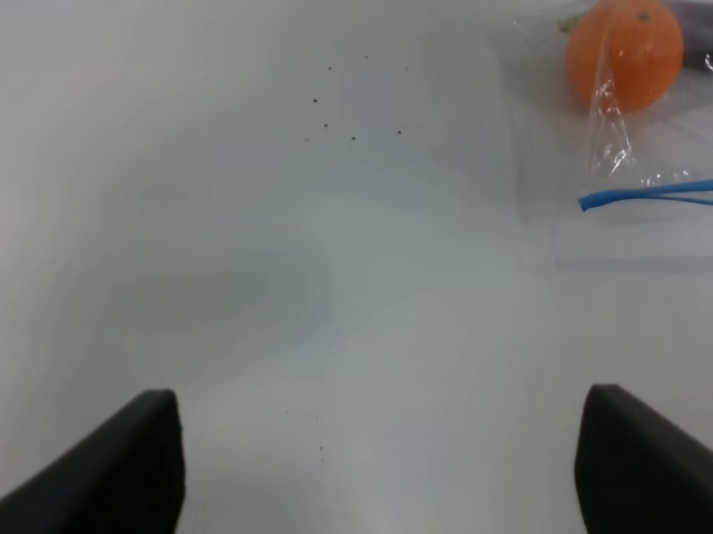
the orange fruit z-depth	328 mm
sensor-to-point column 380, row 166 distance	348 mm
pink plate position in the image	Can't see any pink plate
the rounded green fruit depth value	Not found
